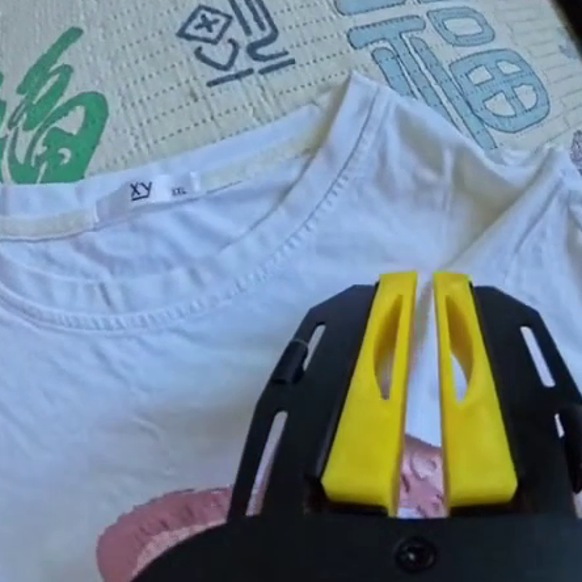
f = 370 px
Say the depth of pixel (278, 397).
0.085 m, roughly.

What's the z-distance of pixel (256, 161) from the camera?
The depth is 0.181 m.

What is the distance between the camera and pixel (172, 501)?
Roughly 0.166 m.

